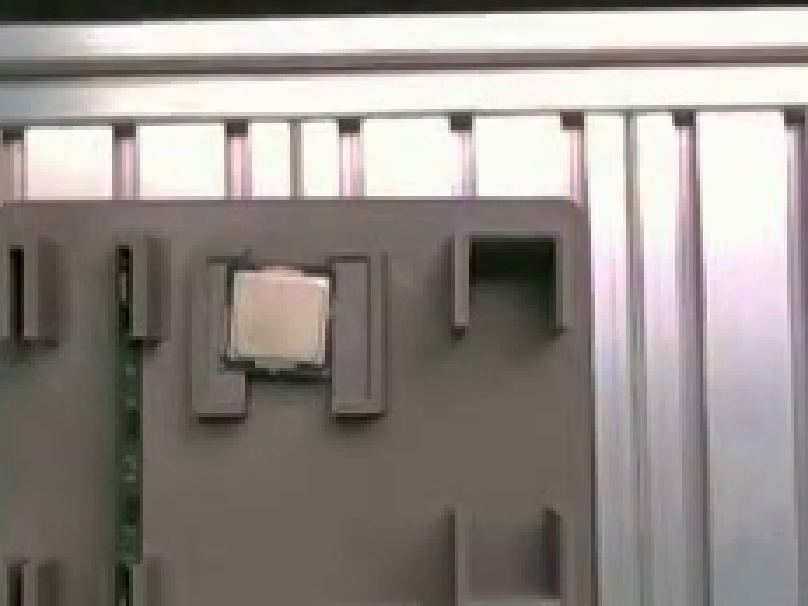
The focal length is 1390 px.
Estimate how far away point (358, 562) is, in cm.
47.5
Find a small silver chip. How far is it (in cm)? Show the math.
Pixel: (281, 306)
Opposite edges: (279, 267), (279, 369)
Size in the image = 369 − 267 = 102 px
True size ≈ 3.4 cm
Distance = focal length × true size ÷ size in the image = 1390 × 3.4 ÷ 102 = 46.3 cm
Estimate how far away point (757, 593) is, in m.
0.488
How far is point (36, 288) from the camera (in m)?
0.462
